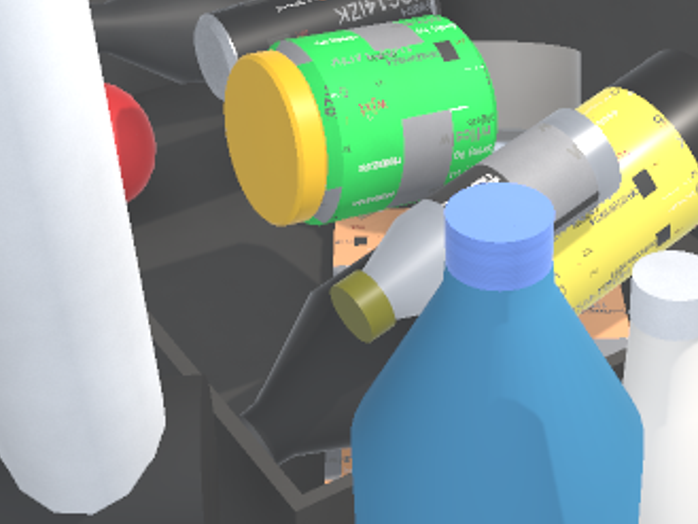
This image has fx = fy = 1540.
distance from the bottle at (416, 238) to the surface at (172, 495), in cm? -> Around 22.5 cm.
Say whether the surface at (172, 495) is located less than 30 cm from the camera that shot this. (Y/N) -> N
So which is further, the surface at (622, 119) or the surface at (637, 39)? -> It's the surface at (637, 39).
In three-dimensional space, how far apart are the surface at (211, 230) and the surface at (365, 499), in cm? -> My estimate is 53.7 cm.
How much more remote from the camera is the surface at (211, 230) than the surface at (626, 514), in cm? -> 52.6 cm behind.
Tell me the distance between the camera and the surface at (365, 499). Use cm. -> Approximately 45.4 cm.
